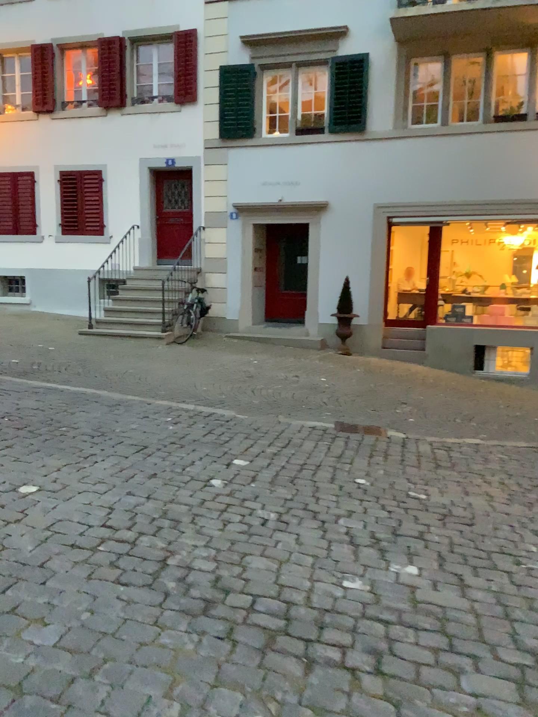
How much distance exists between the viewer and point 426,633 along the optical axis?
2.37 m

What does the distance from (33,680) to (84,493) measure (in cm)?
170

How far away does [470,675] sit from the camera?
2.13 m

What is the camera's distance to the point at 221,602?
2.46 metres

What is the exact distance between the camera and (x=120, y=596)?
2.42 m

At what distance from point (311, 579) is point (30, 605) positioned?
1.21 meters

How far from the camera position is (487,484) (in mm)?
4543

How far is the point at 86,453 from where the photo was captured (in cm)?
432

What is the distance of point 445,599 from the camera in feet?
8.77

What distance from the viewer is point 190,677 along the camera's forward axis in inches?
77.0

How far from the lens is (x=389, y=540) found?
3.30 m

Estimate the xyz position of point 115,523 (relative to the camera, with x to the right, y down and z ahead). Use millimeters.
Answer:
(-809, 916, 3139)

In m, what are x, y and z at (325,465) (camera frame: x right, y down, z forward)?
(0.45, 0.90, 4.66)

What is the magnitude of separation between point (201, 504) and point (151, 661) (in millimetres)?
1543

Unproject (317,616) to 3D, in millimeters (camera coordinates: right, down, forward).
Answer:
(199, 1087, 2428)
